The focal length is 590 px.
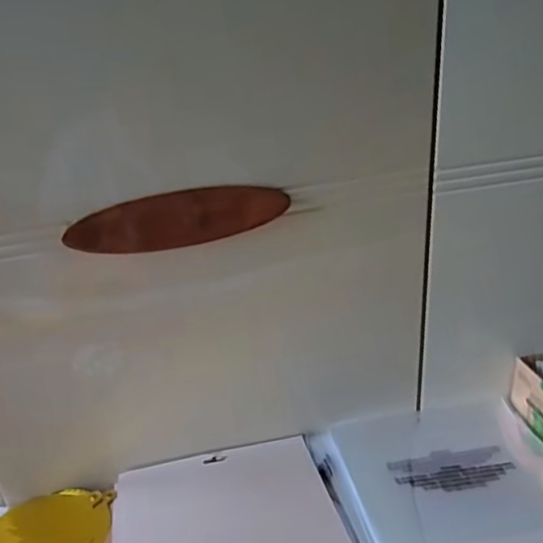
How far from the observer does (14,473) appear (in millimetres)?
572

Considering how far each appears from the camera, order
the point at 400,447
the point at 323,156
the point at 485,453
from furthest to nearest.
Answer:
the point at 323,156
the point at 400,447
the point at 485,453

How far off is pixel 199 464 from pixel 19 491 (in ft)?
0.623

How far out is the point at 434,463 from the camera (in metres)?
0.574

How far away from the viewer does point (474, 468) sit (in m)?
0.568

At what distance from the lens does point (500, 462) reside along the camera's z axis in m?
0.571

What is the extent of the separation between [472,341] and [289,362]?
0.796ft

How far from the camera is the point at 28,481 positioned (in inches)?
22.99

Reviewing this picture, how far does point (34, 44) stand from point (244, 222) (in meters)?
0.391

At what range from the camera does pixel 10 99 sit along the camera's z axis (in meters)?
0.698

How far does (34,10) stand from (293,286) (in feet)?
1.465

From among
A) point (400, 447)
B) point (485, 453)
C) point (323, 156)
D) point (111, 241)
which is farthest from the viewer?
point (323, 156)

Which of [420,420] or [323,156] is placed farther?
[323,156]

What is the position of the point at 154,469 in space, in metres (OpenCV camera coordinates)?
(-0.124, 0.211, 0.597)

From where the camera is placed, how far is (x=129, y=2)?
2.463 feet

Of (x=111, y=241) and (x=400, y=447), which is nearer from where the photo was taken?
(x=111, y=241)

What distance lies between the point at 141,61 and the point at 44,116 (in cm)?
14.5

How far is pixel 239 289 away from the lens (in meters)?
0.733

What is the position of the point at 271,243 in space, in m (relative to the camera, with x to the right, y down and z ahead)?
(-0.001, -0.032, 0.741)

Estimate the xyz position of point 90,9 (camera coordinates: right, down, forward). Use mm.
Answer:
(-222, -316, 733)

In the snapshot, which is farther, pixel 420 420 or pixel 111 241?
pixel 420 420

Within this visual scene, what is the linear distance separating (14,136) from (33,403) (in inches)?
12.87

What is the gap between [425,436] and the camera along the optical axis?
0.655 m
